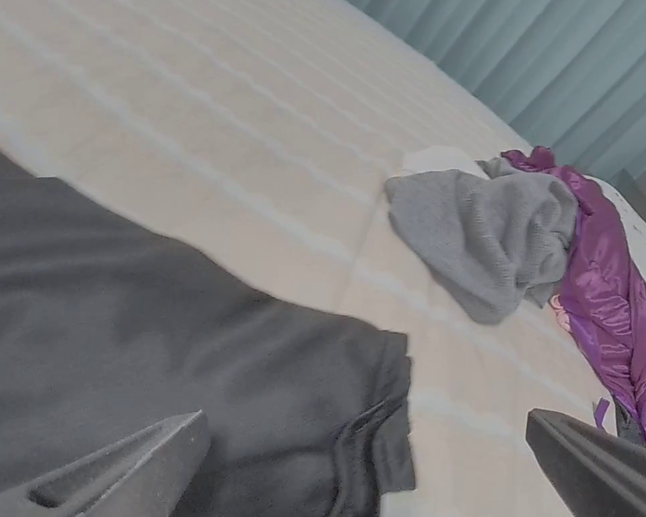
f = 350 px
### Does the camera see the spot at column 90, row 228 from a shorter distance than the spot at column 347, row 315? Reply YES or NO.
YES

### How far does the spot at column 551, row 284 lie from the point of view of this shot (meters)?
0.361

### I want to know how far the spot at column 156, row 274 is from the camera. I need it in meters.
0.165

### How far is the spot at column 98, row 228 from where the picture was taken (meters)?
0.170

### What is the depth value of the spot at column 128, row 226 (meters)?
0.180

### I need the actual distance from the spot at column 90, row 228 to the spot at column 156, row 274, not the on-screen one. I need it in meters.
0.047

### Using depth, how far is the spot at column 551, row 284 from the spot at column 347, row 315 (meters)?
0.296

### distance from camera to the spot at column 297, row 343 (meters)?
0.183

